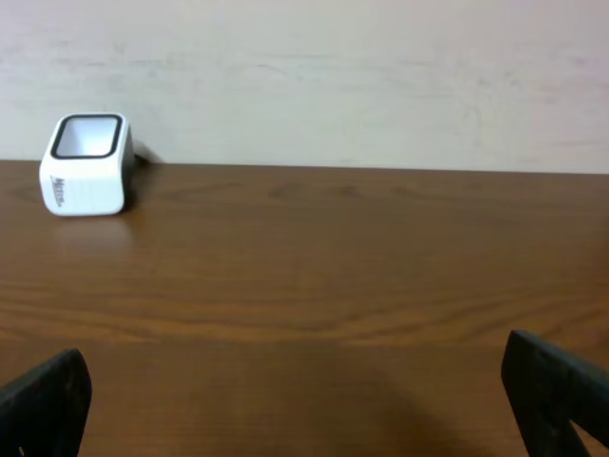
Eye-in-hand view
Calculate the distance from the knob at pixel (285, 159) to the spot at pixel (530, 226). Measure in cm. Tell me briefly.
This photo doesn't show any knob.
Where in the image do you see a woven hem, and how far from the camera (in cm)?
The camera can't see the woven hem from here.
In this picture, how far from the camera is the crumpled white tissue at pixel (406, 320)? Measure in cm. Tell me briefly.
I'd need a view that shows the crumpled white tissue, and this one doesn't.
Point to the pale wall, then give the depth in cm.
(325, 64), 54.1 cm
